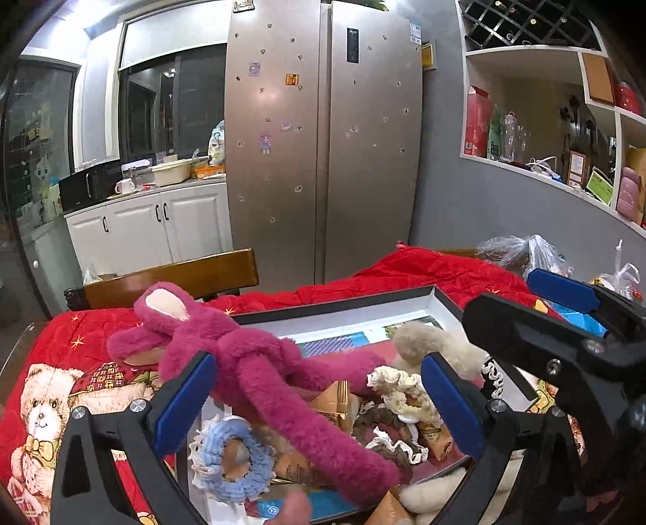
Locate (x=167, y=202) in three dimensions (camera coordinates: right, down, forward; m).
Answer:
(-0.907, -0.461, 1.251)

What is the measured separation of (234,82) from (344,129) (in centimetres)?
50.8

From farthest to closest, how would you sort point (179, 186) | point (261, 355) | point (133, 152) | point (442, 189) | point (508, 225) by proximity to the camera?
point (133, 152) → point (179, 186) → point (442, 189) → point (508, 225) → point (261, 355)

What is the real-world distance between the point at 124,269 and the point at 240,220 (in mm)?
1088

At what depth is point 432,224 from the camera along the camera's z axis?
3.666 feet

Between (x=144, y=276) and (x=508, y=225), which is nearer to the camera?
(x=144, y=276)

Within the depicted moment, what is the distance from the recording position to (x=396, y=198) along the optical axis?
44.40 inches

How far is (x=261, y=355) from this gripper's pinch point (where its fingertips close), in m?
0.04

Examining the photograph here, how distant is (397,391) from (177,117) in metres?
2.07

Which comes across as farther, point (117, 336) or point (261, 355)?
point (117, 336)

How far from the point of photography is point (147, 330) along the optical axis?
18.1 cm

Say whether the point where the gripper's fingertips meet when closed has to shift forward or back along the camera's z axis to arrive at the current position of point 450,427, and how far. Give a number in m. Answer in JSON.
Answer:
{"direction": "back", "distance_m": 0.058}

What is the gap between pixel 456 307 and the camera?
27.9 cm

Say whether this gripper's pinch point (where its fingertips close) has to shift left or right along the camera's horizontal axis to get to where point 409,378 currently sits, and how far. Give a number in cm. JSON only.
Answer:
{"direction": "right", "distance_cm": 6.7}

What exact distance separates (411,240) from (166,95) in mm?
2045

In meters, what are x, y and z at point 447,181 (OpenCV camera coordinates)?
(0.590, -0.443, 0.958)

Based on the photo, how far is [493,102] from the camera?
0.64 meters

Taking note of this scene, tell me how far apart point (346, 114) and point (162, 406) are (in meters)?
1.11

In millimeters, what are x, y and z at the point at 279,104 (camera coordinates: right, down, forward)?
(-154, -701, 813)

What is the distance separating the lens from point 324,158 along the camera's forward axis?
3.192 feet

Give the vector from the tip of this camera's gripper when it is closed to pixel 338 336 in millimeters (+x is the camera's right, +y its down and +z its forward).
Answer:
(24, 31, 147)

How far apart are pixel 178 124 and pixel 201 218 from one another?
0.86 m

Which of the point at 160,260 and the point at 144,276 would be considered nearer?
the point at 144,276

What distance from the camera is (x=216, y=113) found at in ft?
4.61

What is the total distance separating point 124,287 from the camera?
15.30 inches

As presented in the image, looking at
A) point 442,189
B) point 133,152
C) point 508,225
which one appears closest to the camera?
point 508,225

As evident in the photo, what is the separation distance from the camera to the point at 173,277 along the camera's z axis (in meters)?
0.42
